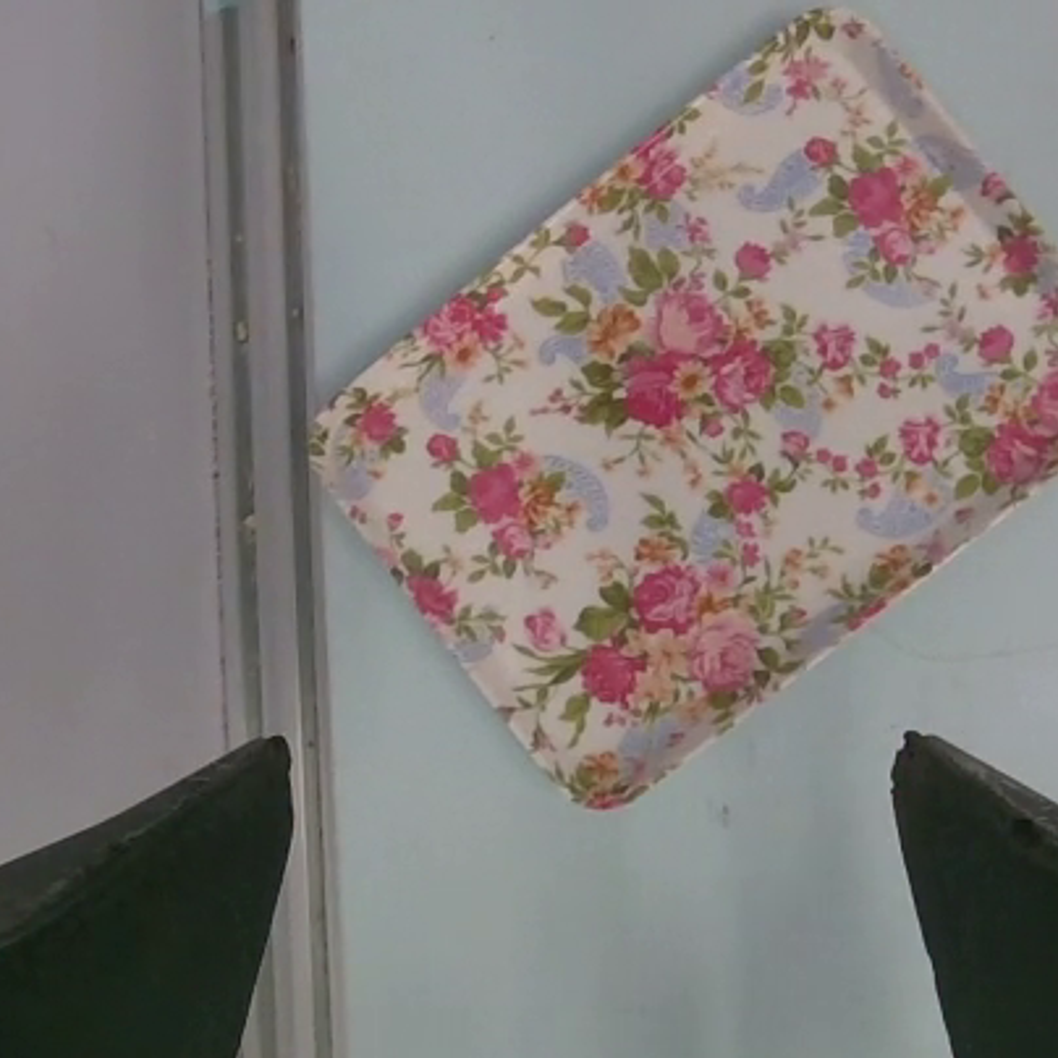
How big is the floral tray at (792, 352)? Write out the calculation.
True span ~ 30.0 cm
Edge pixels: (439, 635), (1004, 184)
Span in the image = sqrt((1004 - 439)**2 + (635 - 184)**2) = 723 px
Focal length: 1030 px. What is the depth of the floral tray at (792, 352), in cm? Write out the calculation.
Distance = focal length * true span / span in the image = 1030 * 30.0 / 723 = 42.7 cm
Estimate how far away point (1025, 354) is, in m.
0.425
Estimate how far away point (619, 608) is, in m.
0.440
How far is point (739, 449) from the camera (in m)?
0.434
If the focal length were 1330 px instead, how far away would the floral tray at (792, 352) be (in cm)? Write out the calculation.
Distance = focal length * true span / span in the image = 1330 * 30.0 / 723 = 55.2 cm
